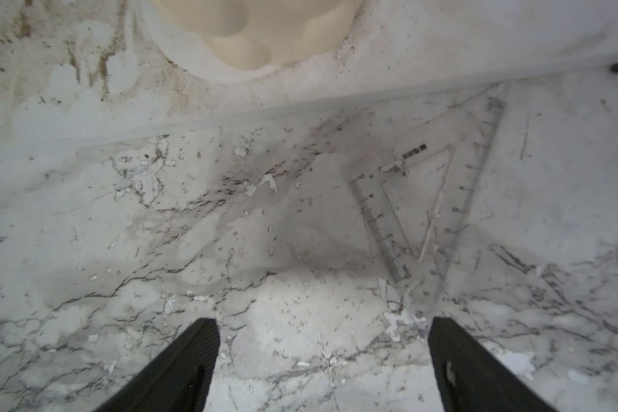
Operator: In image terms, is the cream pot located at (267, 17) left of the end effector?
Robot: Yes
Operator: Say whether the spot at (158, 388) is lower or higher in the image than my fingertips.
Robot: Lower
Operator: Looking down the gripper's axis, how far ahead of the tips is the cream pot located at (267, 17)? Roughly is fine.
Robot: Approx. 3 centimetres
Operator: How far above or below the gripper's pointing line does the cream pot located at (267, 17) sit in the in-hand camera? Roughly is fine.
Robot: 10 centimetres up
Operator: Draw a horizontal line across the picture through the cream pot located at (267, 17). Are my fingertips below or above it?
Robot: Below
